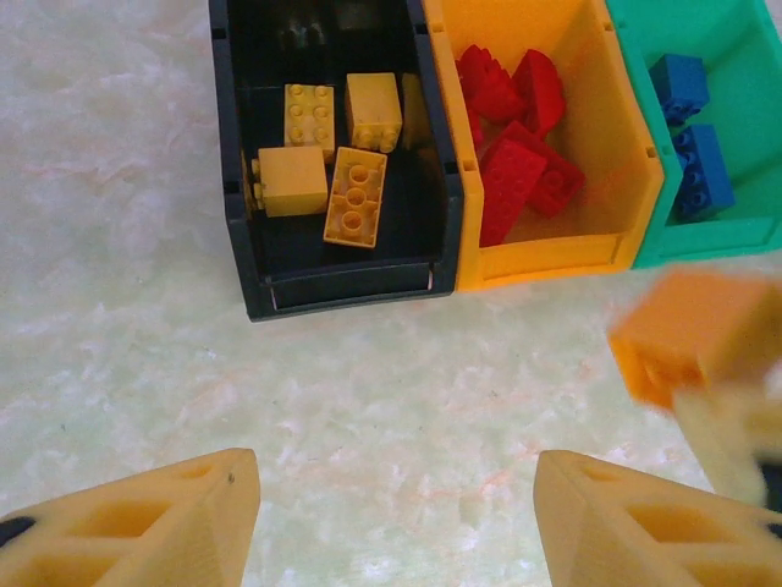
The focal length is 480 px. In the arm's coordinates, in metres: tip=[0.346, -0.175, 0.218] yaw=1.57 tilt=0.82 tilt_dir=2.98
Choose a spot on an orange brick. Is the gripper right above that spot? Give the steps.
Orange brick: at (697, 328)
Going straight down, the gripper lands at: (339, 441)
Error right in the picture ≈ 0.090 m
Error up in the picture ≈ 0.032 m
Picture right, in the arm's axes = (cos(yaw), sin(yaw)) = (cos(1.57), sin(1.57)) = (0.001, 1.000)
Picture up, in the arm's axes = (-sin(yaw), cos(yaw)) = (-1.000, 0.001)
Move = error right * picture right + error up * picture up = 0.090 * (0.001, 1.000) + 0.032 * (-1.000, 0.001) = (-0.032, 0.090) m
New position = tip + move = (0.346, -0.175) + (-0.032, 0.090) = (0.314, -0.085) m
Length of the move = sqrt((-0.032)^2 + 0.090^2) = 0.096 m
Lined up (within 0.02 m)? 0.096 >= 0.02, so no
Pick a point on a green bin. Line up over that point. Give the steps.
Green bin: at (715, 241)
Going straight down, the gripper lands at: (339, 441)
Error right in the picture ≈ 0.243 m
Error up in the picture ≈ 0.131 m
Picture right, in the arm's axes = (cos(yaw), sin(yaw)) = (cos(1.57), sin(1.57)) = (0.001, 1.000)
Picture up, in the arm's axes = (-sin(yaw), cos(yaw)) = (-1.000, 0.001)
Move = error right * picture right + error up * picture up = 0.243 * (0.001, 1.000) + 0.131 * (-1.000, 0.001) = (-0.131, 0.243) m
New position = tip + move = (0.346, -0.175) + (-0.131, 0.243) = (0.215, 0.068) m
Length of the move = sqrt((-0.131)^2 + 0.243^2) = 0.276 m
Lined up before the move (within 0.02 m)? 0.276 >= 0.02, so no
